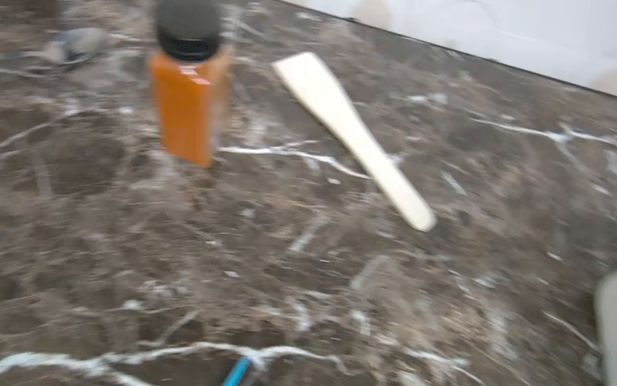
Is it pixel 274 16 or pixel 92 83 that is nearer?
pixel 92 83

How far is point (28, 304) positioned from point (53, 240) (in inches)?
1.71

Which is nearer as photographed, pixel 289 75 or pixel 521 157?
pixel 289 75

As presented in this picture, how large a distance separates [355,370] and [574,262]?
0.235 m

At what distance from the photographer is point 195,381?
0.199 m

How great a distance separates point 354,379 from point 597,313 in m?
0.224

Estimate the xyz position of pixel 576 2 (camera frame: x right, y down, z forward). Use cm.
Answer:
(30.2, -19.9, 46.0)

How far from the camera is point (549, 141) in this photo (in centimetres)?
41.4

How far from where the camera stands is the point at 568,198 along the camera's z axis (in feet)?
1.227

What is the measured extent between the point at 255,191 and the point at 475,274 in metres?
0.193

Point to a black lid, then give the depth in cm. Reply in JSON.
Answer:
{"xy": [188, 25], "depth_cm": 20.3}

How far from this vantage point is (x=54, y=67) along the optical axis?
296 mm

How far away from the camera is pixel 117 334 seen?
20.0 centimetres

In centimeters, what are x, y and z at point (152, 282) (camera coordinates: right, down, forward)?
(-10.9, 5.9, 22.3)

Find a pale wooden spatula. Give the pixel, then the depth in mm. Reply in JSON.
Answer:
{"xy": [352, 134], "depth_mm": 340}

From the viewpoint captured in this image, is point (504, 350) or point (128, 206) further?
point (504, 350)

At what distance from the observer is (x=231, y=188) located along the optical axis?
0.914 ft

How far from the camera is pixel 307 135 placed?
0.330 meters

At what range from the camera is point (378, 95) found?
0.383m
